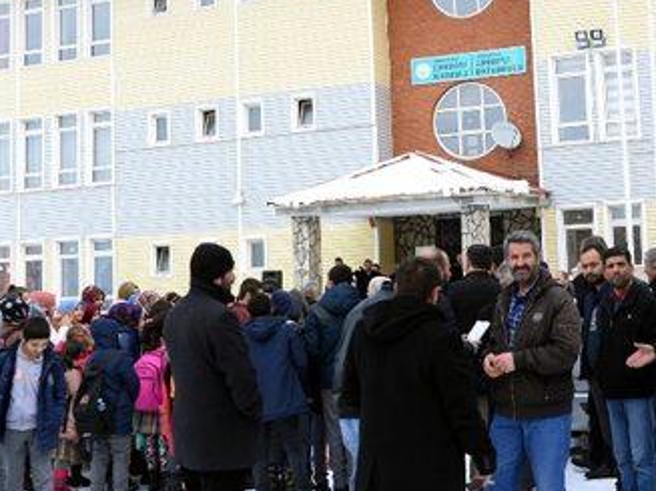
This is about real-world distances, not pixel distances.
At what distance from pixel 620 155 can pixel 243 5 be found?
28.5ft

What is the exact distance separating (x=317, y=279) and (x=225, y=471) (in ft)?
48.6

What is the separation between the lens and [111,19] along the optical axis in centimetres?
2465

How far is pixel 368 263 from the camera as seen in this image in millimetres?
18678

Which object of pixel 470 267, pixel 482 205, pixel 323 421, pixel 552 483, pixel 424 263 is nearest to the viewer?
pixel 424 263

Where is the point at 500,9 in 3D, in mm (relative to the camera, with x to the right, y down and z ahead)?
(3382, -4646, 21091)

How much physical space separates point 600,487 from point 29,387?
4.51 meters

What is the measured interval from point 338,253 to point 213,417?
16.4 m

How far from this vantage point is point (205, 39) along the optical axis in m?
23.5

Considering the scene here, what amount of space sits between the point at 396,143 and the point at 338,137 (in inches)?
47.9

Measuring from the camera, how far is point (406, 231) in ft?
73.0

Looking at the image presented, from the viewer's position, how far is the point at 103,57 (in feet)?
81.6

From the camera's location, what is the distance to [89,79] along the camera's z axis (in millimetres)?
24989

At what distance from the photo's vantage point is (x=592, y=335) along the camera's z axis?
817cm

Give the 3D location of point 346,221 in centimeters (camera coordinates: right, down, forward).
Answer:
(37, -49, 2217)

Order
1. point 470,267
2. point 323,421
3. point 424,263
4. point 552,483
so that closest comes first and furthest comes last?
point 424,263 < point 552,483 < point 470,267 < point 323,421

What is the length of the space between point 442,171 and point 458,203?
1.16 meters

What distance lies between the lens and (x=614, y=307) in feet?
24.4

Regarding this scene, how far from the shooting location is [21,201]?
2591 cm

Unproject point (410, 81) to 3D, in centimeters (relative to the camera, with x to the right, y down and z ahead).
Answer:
(167, -334, 2203)

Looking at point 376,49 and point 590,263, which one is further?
point 376,49

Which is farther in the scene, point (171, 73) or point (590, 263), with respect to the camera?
point (171, 73)

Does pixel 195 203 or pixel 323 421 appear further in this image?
pixel 195 203
